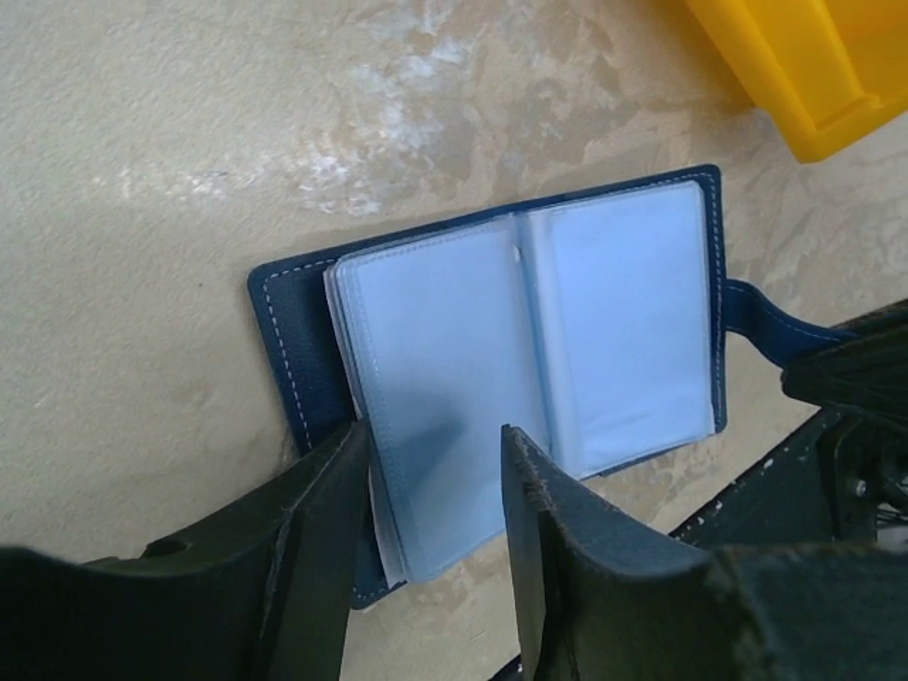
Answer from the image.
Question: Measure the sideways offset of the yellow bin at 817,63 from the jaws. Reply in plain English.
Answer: 5.2 inches right.

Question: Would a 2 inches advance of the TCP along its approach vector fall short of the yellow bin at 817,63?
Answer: yes

